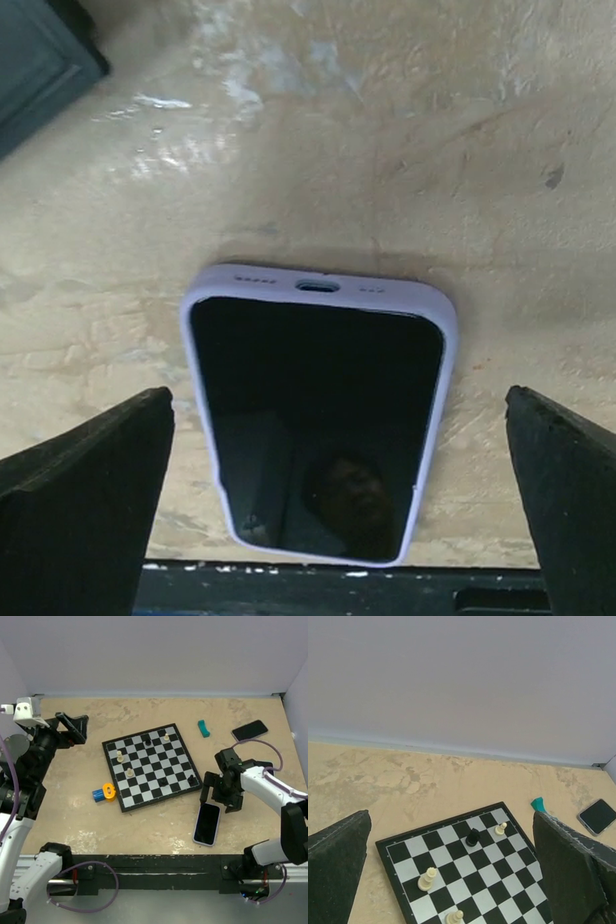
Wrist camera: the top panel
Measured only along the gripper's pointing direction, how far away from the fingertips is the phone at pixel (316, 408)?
24 mm.
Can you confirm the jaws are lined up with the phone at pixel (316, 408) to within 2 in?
Yes.
